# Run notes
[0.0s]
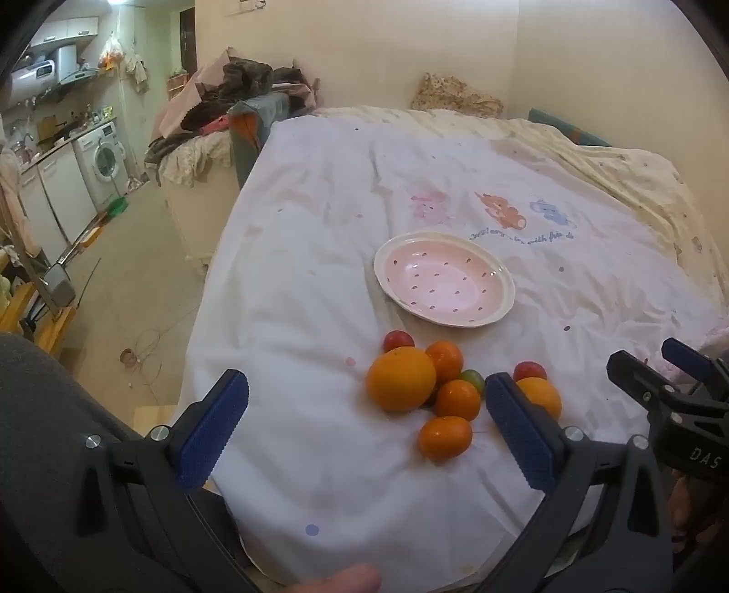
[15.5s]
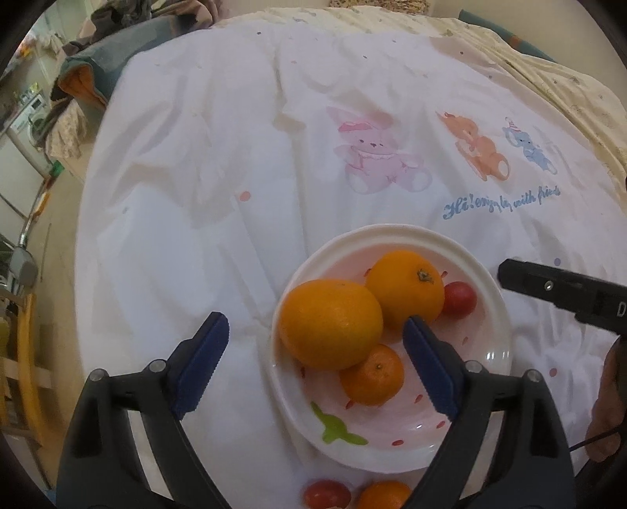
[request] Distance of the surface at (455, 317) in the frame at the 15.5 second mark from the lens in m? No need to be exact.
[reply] 0.17m.
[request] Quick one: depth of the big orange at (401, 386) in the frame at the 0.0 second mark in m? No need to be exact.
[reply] 0.22m.
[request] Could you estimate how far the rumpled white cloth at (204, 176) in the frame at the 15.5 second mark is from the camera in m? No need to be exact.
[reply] 0.22m.
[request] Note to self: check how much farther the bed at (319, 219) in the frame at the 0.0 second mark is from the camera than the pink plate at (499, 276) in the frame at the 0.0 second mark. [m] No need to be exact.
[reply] 0.08m.
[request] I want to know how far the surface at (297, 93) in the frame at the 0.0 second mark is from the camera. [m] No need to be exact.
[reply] 0.84m.
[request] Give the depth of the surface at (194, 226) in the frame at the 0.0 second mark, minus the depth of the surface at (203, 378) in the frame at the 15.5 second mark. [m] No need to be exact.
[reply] 0.79m.
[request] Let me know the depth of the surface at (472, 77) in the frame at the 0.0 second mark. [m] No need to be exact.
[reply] 1.36m.
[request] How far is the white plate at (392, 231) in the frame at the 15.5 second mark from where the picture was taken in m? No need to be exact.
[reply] 0.20m.
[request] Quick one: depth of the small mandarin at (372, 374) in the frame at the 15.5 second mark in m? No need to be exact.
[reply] 0.14m.
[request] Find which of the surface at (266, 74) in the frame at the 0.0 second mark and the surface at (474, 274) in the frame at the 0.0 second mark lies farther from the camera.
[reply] The surface at (266, 74) in the frame at the 0.0 second mark.
